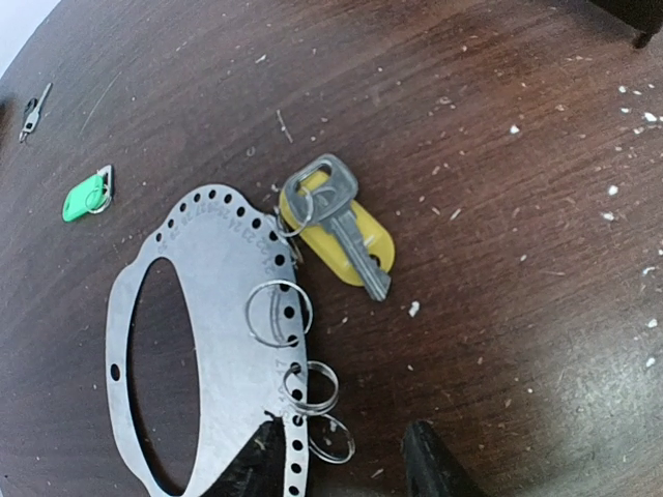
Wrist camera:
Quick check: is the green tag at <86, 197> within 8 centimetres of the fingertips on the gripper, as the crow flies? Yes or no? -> No.
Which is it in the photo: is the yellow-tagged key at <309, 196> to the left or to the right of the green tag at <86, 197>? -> right
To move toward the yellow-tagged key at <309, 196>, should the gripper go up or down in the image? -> up
